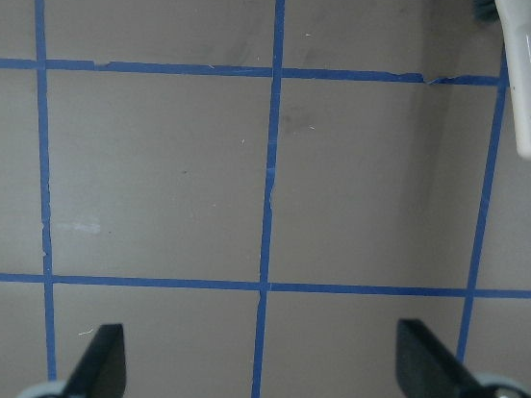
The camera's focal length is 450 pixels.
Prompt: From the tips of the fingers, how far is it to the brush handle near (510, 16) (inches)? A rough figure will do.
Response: 16

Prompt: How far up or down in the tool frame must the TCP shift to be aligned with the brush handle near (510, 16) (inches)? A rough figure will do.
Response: 7 up

